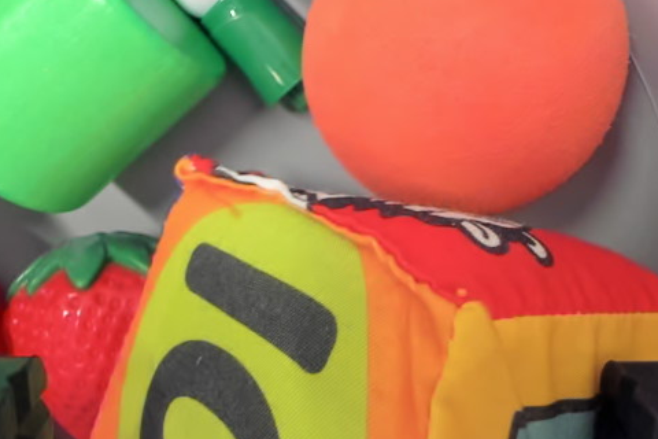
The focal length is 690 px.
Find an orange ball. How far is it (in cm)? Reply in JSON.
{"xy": [468, 32], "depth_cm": 10.8}
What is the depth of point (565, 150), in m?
0.118
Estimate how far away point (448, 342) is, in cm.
8.3
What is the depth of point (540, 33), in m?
0.108
